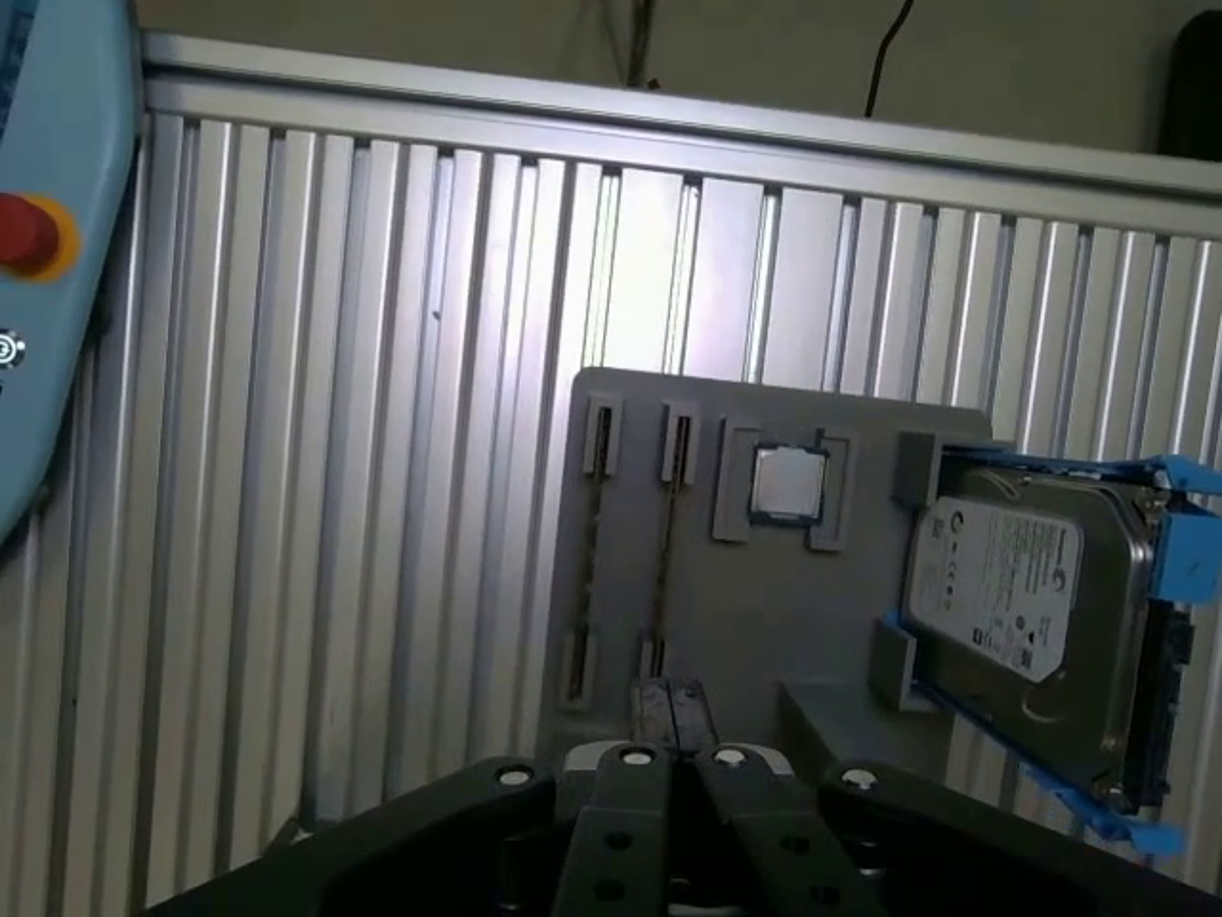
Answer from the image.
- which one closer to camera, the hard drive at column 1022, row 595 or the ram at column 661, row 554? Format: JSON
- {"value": "hard drive"}
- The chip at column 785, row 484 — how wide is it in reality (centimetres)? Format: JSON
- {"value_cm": 3.4}
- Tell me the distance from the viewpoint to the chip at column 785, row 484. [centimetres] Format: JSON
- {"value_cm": 35.3}
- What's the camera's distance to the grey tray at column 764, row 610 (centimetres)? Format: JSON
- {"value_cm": 36.8}
